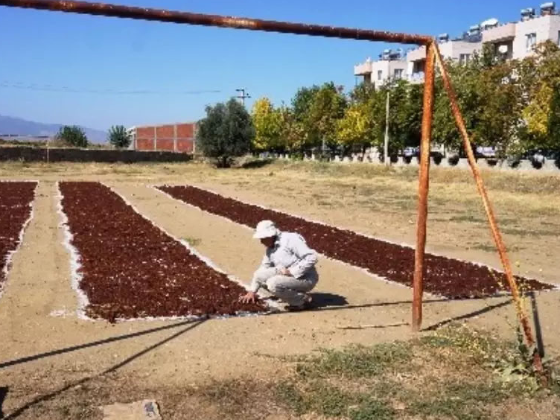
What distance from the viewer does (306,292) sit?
8.06 m

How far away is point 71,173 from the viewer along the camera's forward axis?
47.3 meters

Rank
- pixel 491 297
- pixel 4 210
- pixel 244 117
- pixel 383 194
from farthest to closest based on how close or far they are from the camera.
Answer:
1. pixel 244 117
2. pixel 383 194
3. pixel 4 210
4. pixel 491 297

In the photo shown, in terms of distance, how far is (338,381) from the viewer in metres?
5.77

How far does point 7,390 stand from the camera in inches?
204

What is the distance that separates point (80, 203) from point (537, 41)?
5463 cm

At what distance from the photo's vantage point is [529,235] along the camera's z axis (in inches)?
670

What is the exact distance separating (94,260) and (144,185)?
2363 cm

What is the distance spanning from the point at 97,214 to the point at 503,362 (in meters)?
15.3

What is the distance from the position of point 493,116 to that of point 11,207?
108 ft

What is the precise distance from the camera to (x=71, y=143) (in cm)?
7797

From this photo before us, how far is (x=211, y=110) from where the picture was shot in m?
66.6

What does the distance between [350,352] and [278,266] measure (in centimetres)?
163

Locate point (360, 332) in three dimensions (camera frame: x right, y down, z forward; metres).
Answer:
(0.94, 1.46, 7.39)

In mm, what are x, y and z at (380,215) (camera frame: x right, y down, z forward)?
(3412, 194, 21308)

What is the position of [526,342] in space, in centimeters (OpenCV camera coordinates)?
(271, 147, 703)

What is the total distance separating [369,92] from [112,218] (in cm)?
5265

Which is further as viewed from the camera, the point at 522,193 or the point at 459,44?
the point at 459,44

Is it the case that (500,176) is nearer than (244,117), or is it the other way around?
(500,176)

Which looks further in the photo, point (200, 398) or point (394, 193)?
point (394, 193)

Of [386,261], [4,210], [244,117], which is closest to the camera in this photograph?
[386,261]

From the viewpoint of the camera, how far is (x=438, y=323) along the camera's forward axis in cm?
787

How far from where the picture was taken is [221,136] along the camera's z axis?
64.6 m
